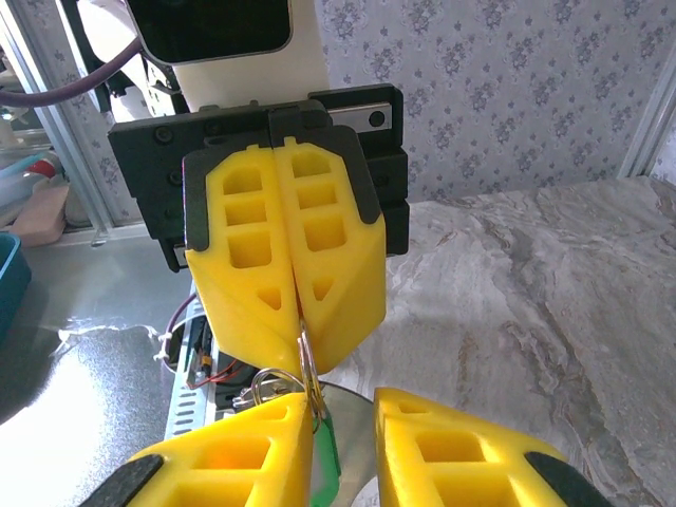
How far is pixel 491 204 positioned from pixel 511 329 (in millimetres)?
291

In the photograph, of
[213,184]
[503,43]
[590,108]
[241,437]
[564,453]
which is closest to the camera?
[241,437]

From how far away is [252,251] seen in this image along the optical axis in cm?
10.5

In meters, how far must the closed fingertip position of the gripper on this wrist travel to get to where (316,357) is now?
0.014

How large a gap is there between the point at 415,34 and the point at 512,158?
12.20 inches

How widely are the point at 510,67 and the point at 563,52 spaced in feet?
0.300

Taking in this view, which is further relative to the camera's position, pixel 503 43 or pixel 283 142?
pixel 503 43

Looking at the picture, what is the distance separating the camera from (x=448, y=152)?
754 millimetres

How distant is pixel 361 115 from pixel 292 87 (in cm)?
2.8

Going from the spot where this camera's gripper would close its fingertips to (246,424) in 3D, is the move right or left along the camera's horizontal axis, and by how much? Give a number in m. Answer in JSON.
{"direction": "left", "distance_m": 0.018}

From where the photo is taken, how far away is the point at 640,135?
2.598 feet

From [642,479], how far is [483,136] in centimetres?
56.3

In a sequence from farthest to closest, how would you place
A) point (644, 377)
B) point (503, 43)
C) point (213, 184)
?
point (503, 43) → point (644, 377) → point (213, 184)

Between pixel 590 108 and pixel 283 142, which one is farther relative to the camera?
pixel 590 108

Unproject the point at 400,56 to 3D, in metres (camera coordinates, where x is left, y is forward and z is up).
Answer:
(-0.096, 0.639, 0.308)

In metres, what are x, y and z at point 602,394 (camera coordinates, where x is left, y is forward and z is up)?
(-0.276, 0.428, -0.147)

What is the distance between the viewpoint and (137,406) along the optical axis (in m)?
0.443

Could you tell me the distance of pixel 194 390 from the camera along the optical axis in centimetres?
45.6

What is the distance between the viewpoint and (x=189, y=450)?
0.066 meters

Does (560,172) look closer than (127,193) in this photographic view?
No

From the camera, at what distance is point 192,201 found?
0.361 ft

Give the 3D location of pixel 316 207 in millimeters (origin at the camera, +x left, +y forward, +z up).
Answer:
(6, 108, 12)

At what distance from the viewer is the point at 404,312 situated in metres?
0.534

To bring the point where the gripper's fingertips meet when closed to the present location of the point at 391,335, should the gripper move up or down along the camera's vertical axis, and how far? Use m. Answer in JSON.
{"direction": "down", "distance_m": 0.064}

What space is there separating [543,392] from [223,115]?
0.437 meters

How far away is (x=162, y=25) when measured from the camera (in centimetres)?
12.1

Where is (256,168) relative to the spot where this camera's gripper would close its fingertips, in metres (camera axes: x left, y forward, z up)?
(0.025, 0.023, 0.060)
